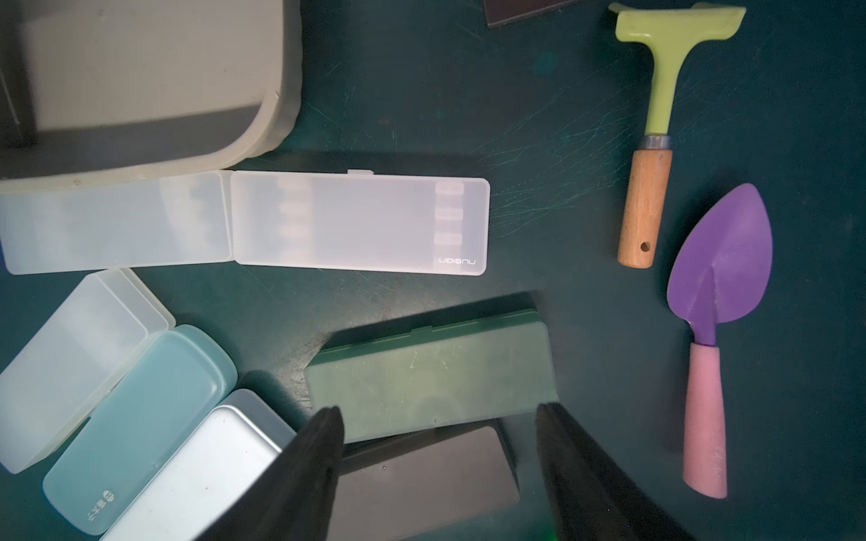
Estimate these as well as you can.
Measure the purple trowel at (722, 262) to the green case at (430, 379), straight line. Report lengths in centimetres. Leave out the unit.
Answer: 24.2
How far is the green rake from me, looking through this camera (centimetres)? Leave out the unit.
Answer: 21.6
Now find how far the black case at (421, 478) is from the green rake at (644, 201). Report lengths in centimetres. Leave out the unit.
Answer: 26.6
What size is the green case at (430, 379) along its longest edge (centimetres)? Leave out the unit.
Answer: 19.3
